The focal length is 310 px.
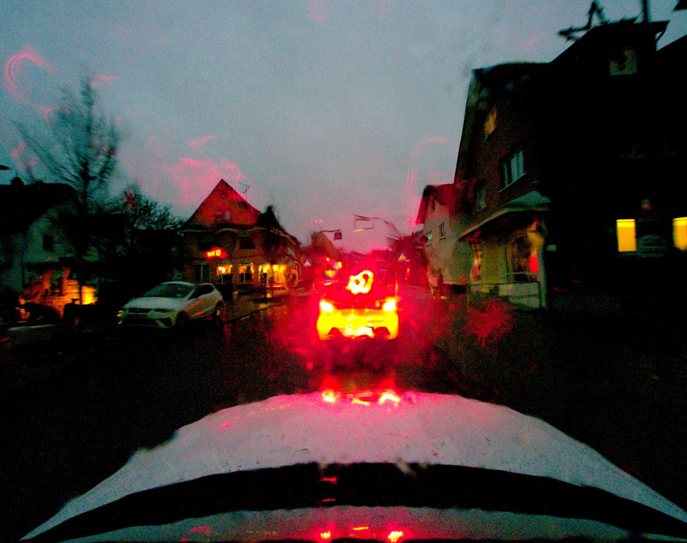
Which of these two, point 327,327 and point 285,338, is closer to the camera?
point 327,327

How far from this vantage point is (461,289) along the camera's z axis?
2260cm

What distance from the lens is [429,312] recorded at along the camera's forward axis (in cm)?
1100

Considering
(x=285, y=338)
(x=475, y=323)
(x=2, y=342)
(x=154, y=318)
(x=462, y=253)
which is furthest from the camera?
(x=462, y=253)

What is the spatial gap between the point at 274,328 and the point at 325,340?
3.48 metres

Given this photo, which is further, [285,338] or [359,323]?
[285,338]

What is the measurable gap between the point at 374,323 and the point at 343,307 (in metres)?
0.68

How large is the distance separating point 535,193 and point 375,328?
8.01 meters

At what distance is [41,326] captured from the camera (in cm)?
715

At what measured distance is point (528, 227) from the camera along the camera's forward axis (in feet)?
35.7

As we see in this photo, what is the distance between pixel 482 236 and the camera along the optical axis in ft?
50.0

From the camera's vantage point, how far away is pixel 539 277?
10146 millimetres

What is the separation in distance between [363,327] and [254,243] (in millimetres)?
33311

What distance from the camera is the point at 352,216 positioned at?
601cm

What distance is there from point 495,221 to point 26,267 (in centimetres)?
3611

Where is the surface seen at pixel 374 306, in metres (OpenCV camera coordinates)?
(0.63, 0.69, 6.10)

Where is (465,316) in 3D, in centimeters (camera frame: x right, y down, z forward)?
(384, 141, 956)

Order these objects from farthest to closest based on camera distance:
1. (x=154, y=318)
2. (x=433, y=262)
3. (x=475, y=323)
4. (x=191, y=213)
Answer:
(x=191, y=213) > (x=433, y=262) > (x=154, y=318) > (x=475, y=323)

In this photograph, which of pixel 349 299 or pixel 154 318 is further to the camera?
pixel 154 318

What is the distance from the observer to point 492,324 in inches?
312

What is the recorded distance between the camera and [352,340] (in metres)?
5.96

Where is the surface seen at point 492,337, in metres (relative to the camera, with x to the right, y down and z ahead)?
(3.23, 1.42, 6.52)

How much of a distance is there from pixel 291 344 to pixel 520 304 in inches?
345
